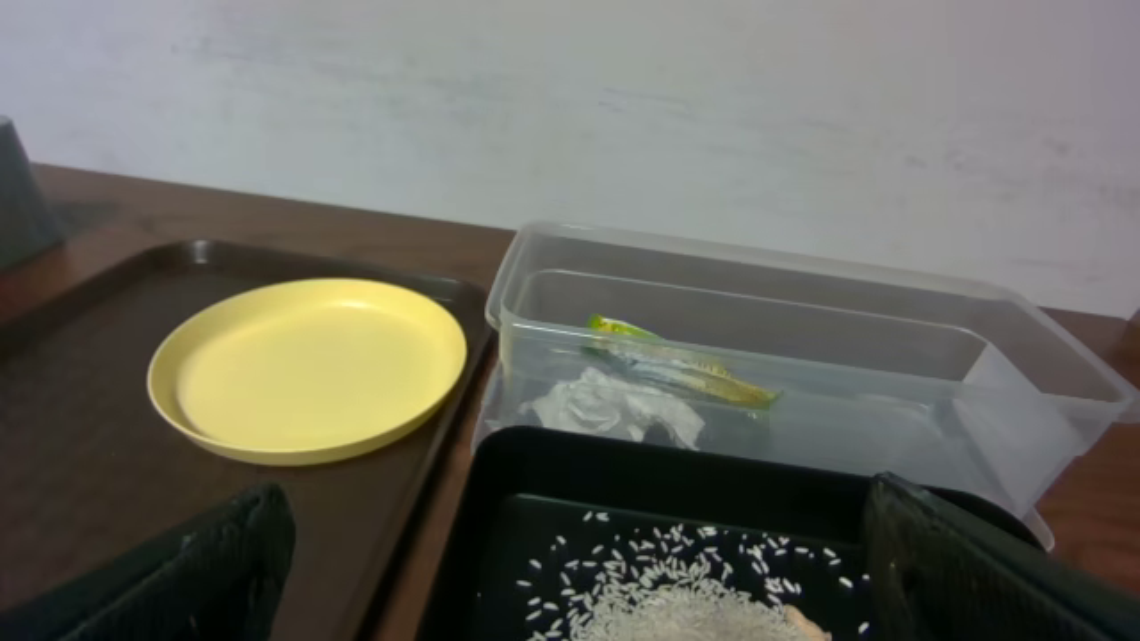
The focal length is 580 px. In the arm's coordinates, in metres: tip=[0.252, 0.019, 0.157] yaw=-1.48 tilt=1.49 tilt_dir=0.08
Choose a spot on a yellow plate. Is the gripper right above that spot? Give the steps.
Yellow plate: pixel (310, 367)
Going straight down, the gripper lands: below the image
Gap right in the image: about -0.155 m
Gap up in the image: about 0.248 m
Image right, in the arm's axes = (cos(yaw), sin(yaw)) = (cos(-1.48), sin(-1.48)) = (0.091, -0.996)
Image up, in the arm's axes = (-sin(yaw), cos(yaw)) = (0.996, 0.091)
Move = gap right * image right + gap up * image up = -0.155 * (0.091, -0.996) + 0.248 * (0.996, 0.091) = (0.233, 0.177) m
Target = tip + move = (0.252, 0.019) + (0.233, 0.177) = (0.485, 0.196) m
Distance to move = sqrt(0.233^2 + 0.177^2) = 0.293 m
Lined up (within 0.02 m)? 0.293 >= 0.02, so no
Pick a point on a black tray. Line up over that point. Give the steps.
Black tray: pixel (109, 478)
Going straight down, the gripper lands: below the image
Gap right in the image: about -0.220 m
Gap up in the image: about 0.148 m
Image right, in the arm's axes = (cos(yaw), sin(yaw)) = (cos(-1.48), sin(-1.48)) = (0.091, -0.996)
Image up, in the arm's axes = (-sin(yaw), cos(yaw)) = (0.996, 0.091)
Move = gap right * image right + gap up * image up = -0.220 * (0.091, -0.996) + 0.148 * (0.996, 0.091) = (0.127, 0.233) m
Target = tip + move = (0.252, 0.019) + (0.127, 0.233) = (0.379, 0.252) m
Distance to move = sqrt(0.127^2 + 0.233^2) = 0.265 m
Already lined up (within 0.02 m)? 0.265 >= 0.02, so no
